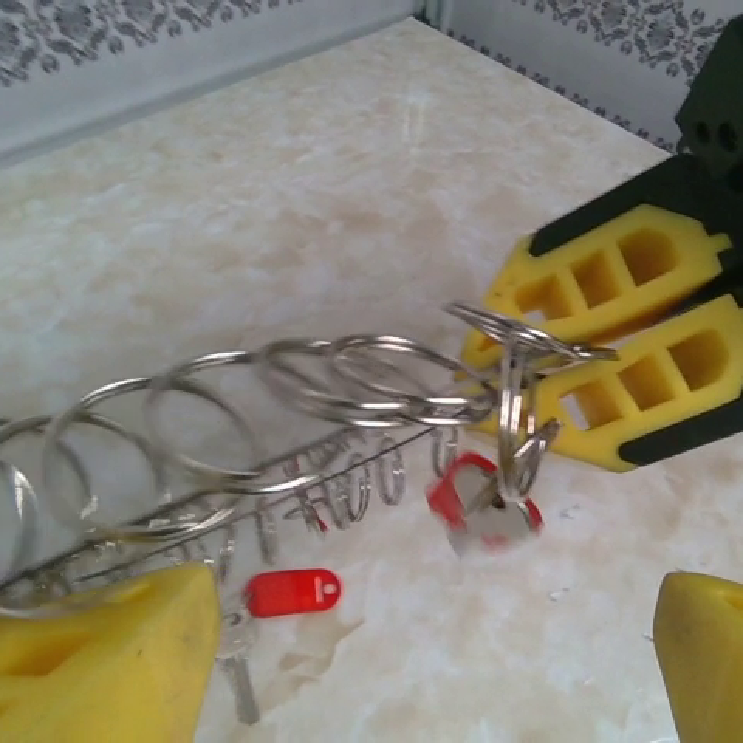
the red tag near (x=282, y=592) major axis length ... 4.6 centimetres.
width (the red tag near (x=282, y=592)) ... 2.2 centimetres.
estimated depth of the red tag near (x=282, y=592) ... 30.1 centimetres.
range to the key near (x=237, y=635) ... 29.2 centimetres.
